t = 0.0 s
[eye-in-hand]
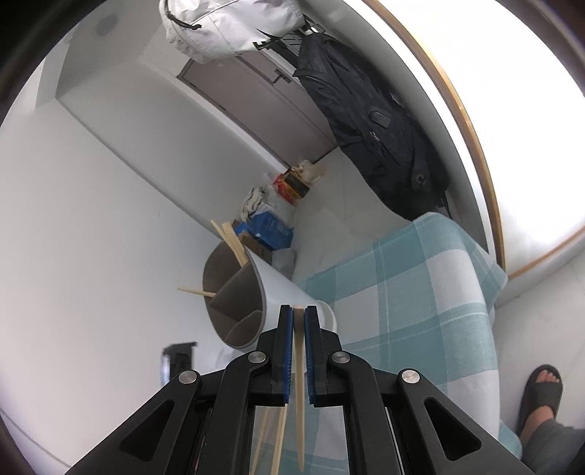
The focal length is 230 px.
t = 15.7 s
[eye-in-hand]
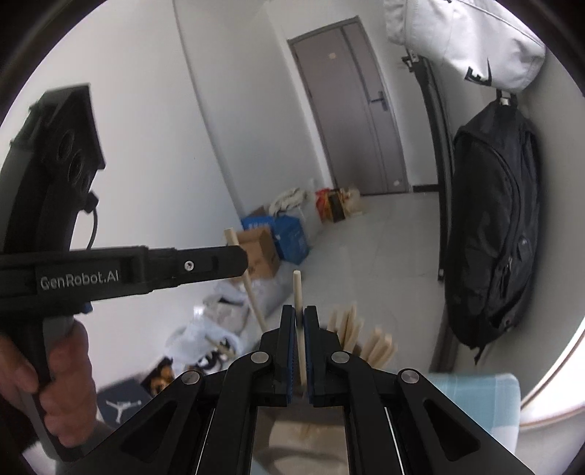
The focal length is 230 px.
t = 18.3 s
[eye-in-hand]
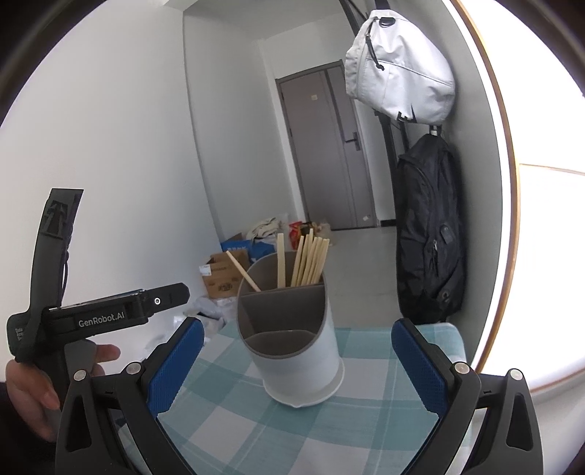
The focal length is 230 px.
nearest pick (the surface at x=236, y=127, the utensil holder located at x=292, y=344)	the utensil holder located at x=292, y=344
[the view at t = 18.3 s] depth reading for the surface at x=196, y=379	305 millimetres
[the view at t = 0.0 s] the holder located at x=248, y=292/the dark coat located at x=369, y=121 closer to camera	the holder
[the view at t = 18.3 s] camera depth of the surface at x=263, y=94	2018 millimetres
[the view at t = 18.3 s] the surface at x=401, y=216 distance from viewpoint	478 millimetres
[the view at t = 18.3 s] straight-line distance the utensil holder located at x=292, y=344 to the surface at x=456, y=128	481 millimetres
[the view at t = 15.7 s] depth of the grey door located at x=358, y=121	1935 millimetres
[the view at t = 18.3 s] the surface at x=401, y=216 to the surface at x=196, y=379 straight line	531 millimetres
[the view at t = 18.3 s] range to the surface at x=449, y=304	420 millimetres
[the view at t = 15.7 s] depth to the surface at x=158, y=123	821 millimetres
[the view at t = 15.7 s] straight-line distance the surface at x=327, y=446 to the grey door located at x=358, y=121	2409 millimetres
